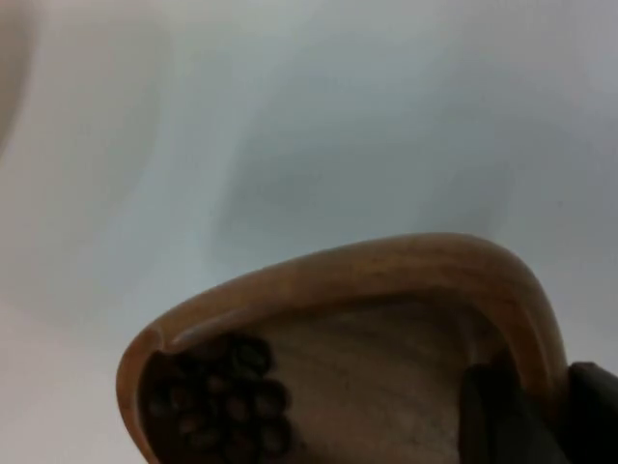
Which is nearer to us in this shot, the spot at (353, 271) or the spot at (83, 265)? Format: JSON -> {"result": "spot at (353, 271)"}
Where along the depth axis is the spot at (411, 20), counting from the camera? (in cm) Format: JSON -> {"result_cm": 21.2}
Judge whether the spot at (57, 127) lies more than 60 cm away from the camera. Format: JSON -> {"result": false}
Is the camera more than 50 cm away from the spot at (411, 101)? Format: JSON -> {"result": false}
From the camera, how far is the spot at (58, 144)? (in cm) Format: JSON -> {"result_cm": 23.3}
